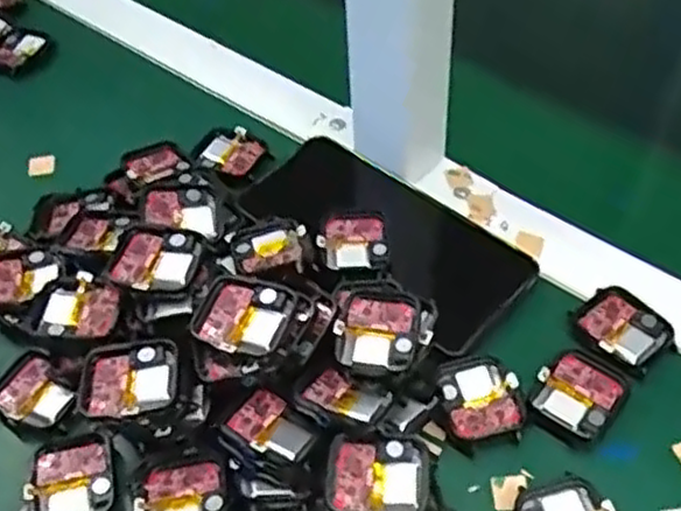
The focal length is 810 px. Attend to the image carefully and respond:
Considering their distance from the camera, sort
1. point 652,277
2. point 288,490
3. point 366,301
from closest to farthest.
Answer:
1. point 288,490
2. point 366,301
3. point 652,277

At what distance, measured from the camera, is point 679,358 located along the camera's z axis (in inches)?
15.29

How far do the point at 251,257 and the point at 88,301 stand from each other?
8.2 cm

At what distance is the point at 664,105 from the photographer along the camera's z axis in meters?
0.841

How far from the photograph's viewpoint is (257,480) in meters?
0.354

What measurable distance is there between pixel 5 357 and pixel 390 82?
0.817 feet

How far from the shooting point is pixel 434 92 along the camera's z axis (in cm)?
45.1

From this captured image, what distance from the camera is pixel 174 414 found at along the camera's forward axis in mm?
354

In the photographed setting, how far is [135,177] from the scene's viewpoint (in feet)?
1.554

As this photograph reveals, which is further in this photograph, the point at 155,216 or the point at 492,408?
the point at 155,216

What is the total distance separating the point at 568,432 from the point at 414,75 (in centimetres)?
20.0

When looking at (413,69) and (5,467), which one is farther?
(413,69)

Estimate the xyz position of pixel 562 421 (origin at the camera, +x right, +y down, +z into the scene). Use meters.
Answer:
(0.102, 0.076, 0.371)

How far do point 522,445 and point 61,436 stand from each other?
0.214 metres

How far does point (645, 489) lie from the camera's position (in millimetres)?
353

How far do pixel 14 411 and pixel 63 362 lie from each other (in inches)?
1.33

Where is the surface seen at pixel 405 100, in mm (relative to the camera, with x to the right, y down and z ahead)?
(35, -85, 443)

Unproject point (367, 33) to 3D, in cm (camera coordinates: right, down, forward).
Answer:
(1.4, -11.6, 42.5)

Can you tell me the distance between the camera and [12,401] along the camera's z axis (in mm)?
396

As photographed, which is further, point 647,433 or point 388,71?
point 388,71

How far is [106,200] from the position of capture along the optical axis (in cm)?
46.9

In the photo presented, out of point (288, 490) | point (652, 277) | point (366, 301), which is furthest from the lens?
point (652, 277)

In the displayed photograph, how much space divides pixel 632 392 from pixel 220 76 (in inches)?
15.11
